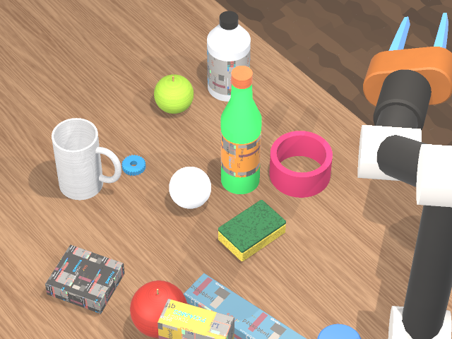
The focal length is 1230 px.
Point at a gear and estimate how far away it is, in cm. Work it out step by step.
Location: (133, 169)
Endpoints: (122, 165), (145, 165)
Apparent size = 145 - 122 = 23 px
Real size ≈ 3.5 cm
Depth = focal length · real size / apparent size = 1230 · 3.5 / 23 = 187.2 cm
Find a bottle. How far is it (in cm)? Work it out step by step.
Location: (226, 54)
Endpoints: (207, 56), (249, 56)
Apparent size = 249 - 207 = 42 px
Real size ≈ 6.8 cm
Depth = focal length · real size / apparent size = 1230 · 6.8 / 42 = 199.1 cm
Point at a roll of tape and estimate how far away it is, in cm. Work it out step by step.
Location: (304, 148)
Endpoints: (297, 197), (303, 132)
Apparent size = √((303 - 297)² + (197 - 132)²) = 65 px
Real size ≈ 10.4 cm
Depth = focal length · real size / apparent size = 1230 · 10.4 / 65 = 196.8 cm
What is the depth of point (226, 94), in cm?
200.3
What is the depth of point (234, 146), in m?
1.805
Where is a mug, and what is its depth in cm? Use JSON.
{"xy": [82, 163], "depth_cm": 181.6}
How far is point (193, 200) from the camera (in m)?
1.826
